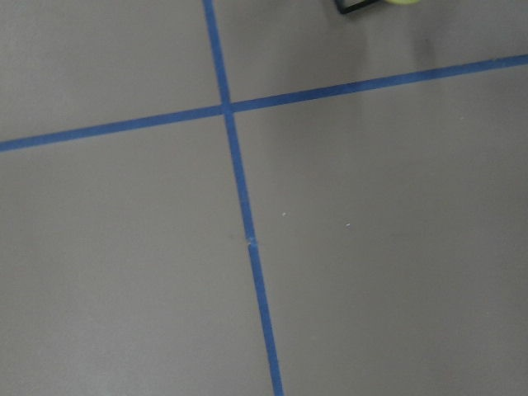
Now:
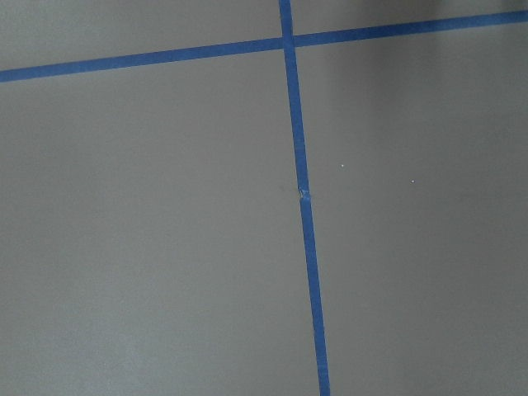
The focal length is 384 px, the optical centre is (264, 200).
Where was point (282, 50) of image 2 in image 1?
[222, 116]
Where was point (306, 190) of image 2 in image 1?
[253, 238]
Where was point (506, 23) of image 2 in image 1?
[421, 80]
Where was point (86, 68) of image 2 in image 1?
[48, 141]
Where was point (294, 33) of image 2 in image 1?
[232, 100]
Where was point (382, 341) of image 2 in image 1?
[331, 370]
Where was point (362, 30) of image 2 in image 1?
[292, 94]
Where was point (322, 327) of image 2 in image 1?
[276, 360]
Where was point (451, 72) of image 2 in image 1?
[374, 126]
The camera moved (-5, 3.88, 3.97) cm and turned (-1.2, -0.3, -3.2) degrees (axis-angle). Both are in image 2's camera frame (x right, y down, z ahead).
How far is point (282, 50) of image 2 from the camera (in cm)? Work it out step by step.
Same point in image 1: (222, 116)
Lens distortion: small
Without the rotation = (222, 116) rotated by (1.2, 0.3, 3.2) degrees = (229, 105)
Disparity in y = 105 - 50 = 55 px
Pixels from centre = 105 - 200 = -95 px
Depth = (focal length * move down - pixels from centre * move ahead) / disparity = (384 * 3.88 - (-95) * 3.97) / 55 = (1489.92 - (-377.15)) / 55 = 1867.07 / 55 = 33.9 cm
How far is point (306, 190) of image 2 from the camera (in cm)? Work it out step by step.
Same point in image 1: (253, 238)
Lens distortion: small
Without the rotation = (253, 238) rotated by (1.2, 0.3, 3.2) degrees = (253, 229)
Disparity in x = 253 - 306 = -53 px
Pixels from centre = 253 - 264 = -11 px
Depth = (focal length * move right - pixels from centre * move ahead) / disparity = (384 * (-5) - (-11) * 3.97) / (-53) = (-1920 - (-43.67)) / (-53) = -1876.33 / (-53) = 35.4 cm
